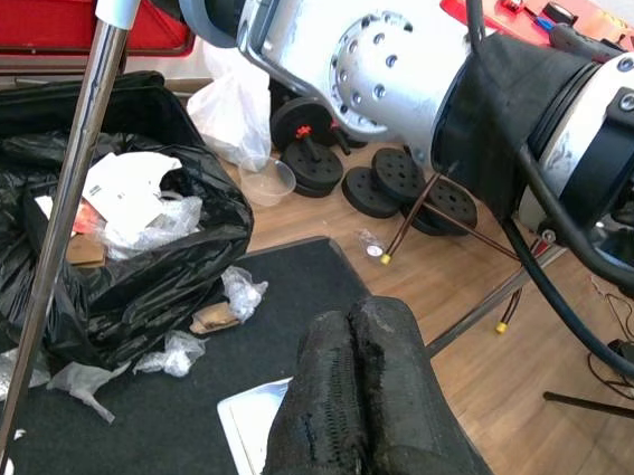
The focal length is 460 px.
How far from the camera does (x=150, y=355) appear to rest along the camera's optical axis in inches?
31.59

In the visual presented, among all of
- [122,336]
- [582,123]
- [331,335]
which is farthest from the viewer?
[122,336]

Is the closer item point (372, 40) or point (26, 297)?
point (372, 40)

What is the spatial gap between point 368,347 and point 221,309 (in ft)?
2.847

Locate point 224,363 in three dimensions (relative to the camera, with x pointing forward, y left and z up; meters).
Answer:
(0.865, 0.177, -0.243)

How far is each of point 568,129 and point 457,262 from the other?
4.167 ft

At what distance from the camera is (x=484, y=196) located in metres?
0.195

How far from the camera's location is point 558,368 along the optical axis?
1.265 m

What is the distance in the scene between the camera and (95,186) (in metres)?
0.792

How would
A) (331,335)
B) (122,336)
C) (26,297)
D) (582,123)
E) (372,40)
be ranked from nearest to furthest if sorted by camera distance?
(331,335) → (582,123) → (372,40) → (26,297) → (122,336)

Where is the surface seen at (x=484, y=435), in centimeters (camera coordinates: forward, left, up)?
(103.3, -39.4, -46.4)

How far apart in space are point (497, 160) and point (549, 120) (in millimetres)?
24

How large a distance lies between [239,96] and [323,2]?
1012 millimetres

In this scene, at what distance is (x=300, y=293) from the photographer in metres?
1.040

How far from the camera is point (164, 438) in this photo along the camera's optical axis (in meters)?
0.747

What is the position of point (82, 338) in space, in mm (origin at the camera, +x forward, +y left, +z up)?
(671, 347, -149)

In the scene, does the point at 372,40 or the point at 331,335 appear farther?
the point at 372,40

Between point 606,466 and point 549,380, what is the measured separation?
235mm

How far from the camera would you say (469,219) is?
1391 mm

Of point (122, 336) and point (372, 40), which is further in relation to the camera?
point (122, 336)

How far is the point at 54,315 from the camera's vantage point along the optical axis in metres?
0.632

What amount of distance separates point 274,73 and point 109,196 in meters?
0.644

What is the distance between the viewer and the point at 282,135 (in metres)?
1.269
